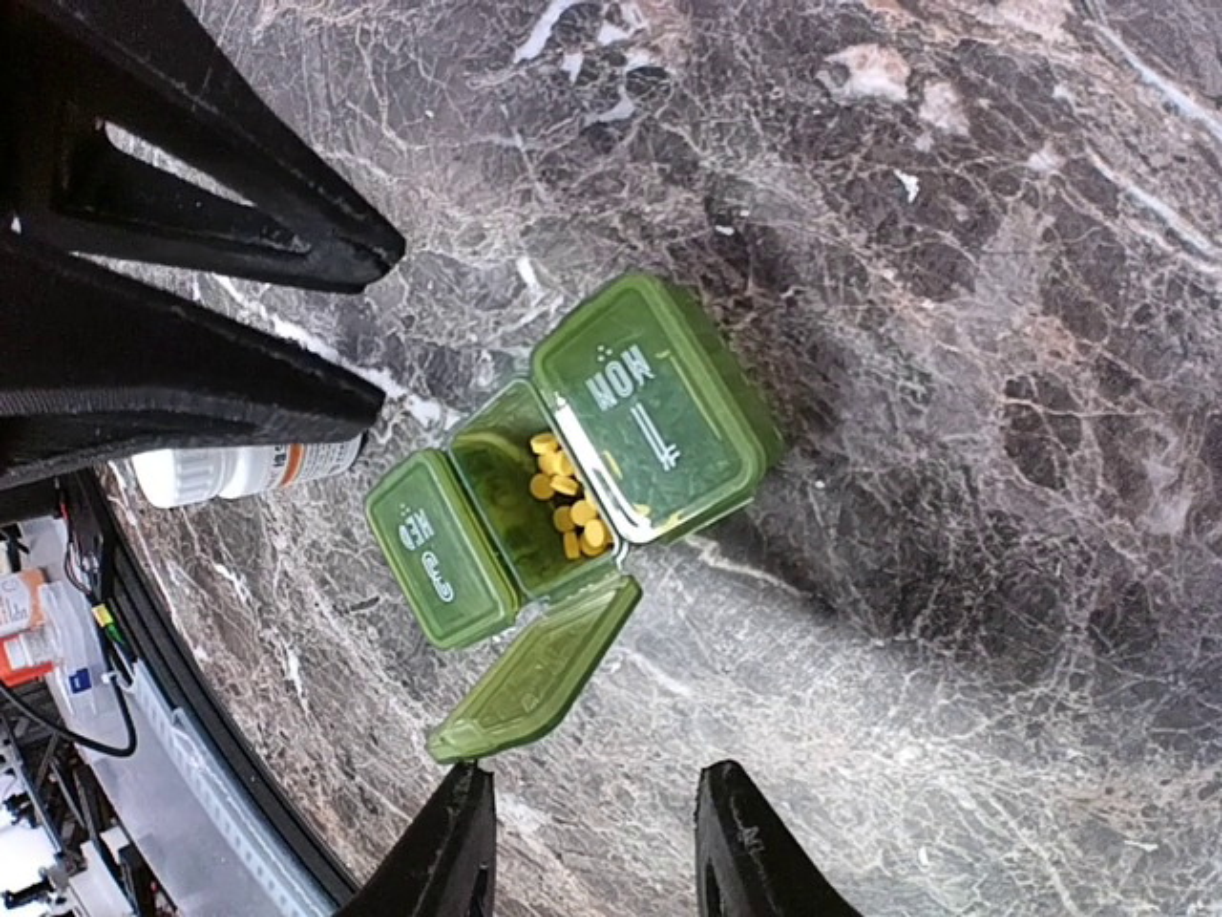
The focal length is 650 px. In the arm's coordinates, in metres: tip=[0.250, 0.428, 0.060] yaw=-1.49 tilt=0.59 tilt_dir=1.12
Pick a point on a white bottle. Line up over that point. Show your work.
White bottle: at (176, 476)
Spot straight below the gripper: (705, 671)
Gap right in the picture ≈ -0.103 m
Gap up in the picture ≈ 0.042 m
Picture right, in the arm's axes = (cos(yaw), sin(yaw)) = (cos(-1.49), sin(-1.49)) = (0.081, -0.997)
Picture up, in the arm's axes = (-sin(yaw), cos(yaw)) = (0.997, 0.081)
Move = gap right * picture right + gap up * picture up = -0.103 * (0.081, -0.997) + 0.042 * (0.997, 0.081) = (0.034, 0.106) m
Goal = tip + move = (0.250, 0.428) + (0.034, 0.106) = (0.284, 0.534) m
Length of the move = sqrt(0.034^2 + 0.106^2) = 0.111 m
Already lined up (within 0.02 m)? 0.111 >= 0.02, so no
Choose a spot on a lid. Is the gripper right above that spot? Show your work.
Lid: at (447, 568)
Spot straight below the gripper: (705, 671)
Gap right in the picture ≈ -0.047 m
Gap up in the picture ≈ 0.023 m
Picture right, in the arm's axes = (cos(yaw), sin(yaw)) = (cos(-1.49), sin(-1.49)) = (0.081, -0.997)
Picture up, in the arm's axes = (-sin(yaw), cos(yaw)) = (0.997, 0.081)
Move = gap right * picture right + gap up * picture up = -0.047 * (0.081, -0.997) + 0.023 * (0.997, 0.081) = (0.019, 0.049) m
Goal = tip + move = (0.250, 0.428) + (0.019, 0.049) = (0.269, 0.477) m
Length of the move = sqrt(0.019^2 + 0.049^2) = 0.053 m
Lined up (within 0.02 m)? 0.053 >= 0.02, so no
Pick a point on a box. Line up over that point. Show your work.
Box: at (655, 411)
Spot straight below the gripper: (705, 671)
Gap right in the picture ≈ 0.000 m
Gap up in the picture ≈ 0.057 m
Picture right, in the arm's axes = (cos(yaw), sin(yaw)) = (cos(-1.49), sin(-1.49)) = (0.081, -0.997)
Picture up, in the arm's axes = (-sin(yaw), cos(yaw)) = (0.997, 0.081)
Move = gap right * picture right + gap up * picture up = 0.000 * (0.081, -0.997) + 0.057 * (0.997, 0.081) = (0.057, 0.005) m
Goal = tip + move = (0.250, 0.428) + (0.057, 0.005) = (0.307, 0.433) m
Length of the move = sqrt(0.057^2 + 0.005^2) = 0.057 m
Already lined up (within 0.02 m)? 0.057 >= 0.02, so no
